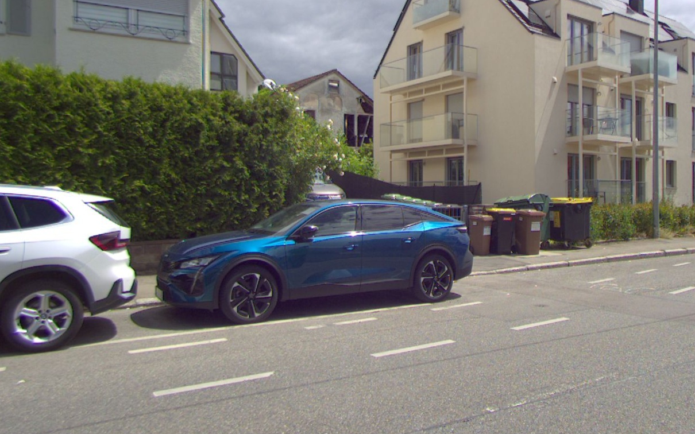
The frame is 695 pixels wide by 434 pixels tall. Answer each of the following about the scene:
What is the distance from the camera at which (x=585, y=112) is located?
23.4 m

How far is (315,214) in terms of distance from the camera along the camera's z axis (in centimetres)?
915

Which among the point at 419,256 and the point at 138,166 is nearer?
the point at 419,256

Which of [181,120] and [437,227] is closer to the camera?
[437,227]

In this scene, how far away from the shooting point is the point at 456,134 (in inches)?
914

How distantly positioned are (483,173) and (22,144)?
58.4 feet

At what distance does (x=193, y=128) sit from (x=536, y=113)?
15027 millimetres

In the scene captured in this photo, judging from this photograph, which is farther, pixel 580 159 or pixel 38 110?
pixel 580 159

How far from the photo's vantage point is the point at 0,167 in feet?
29.7

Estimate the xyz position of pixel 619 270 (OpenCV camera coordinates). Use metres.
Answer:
(5.44, 1.04, 10.95)

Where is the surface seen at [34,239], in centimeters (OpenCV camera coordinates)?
(-310, 20, 593)

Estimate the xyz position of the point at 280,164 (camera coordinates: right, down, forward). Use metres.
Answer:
(-1.31, -1.01, 11.40)

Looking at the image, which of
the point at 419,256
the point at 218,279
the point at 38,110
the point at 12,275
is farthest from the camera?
the point at 38,110

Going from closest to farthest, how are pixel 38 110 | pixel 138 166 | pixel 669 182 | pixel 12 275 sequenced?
pixel 12 275 → pixel 38 110 → pixel 138 166 → pixel 669 182

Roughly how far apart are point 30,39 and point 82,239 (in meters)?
12.6

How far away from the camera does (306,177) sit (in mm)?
12327

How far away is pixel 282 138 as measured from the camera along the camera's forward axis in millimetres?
11381

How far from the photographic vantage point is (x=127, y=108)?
990 cm

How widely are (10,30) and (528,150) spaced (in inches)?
677

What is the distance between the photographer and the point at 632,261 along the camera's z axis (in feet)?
40.1

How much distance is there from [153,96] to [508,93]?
15.7m

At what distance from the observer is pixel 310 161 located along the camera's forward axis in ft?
39.9

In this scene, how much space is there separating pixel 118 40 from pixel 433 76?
1325 centimetres
